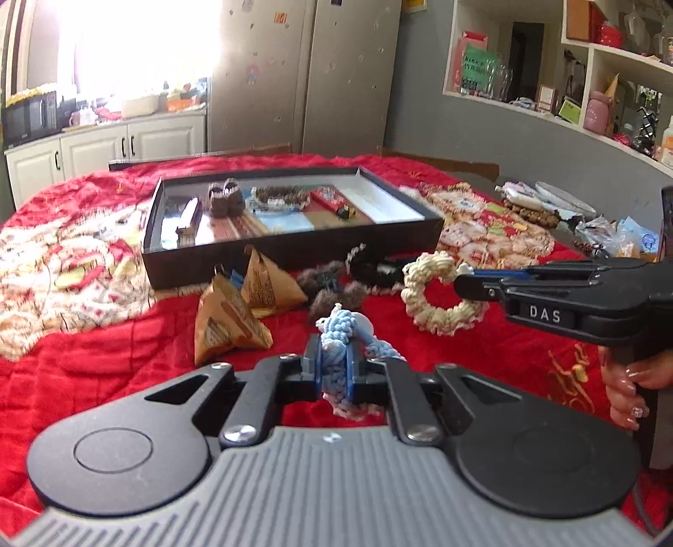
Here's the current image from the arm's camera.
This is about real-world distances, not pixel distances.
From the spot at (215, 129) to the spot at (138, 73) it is 104.1 cm.
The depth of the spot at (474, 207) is 53.1 cm.
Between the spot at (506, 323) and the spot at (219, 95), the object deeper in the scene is the spot at (219, 95).
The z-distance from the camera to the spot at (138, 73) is 148.8 cm.
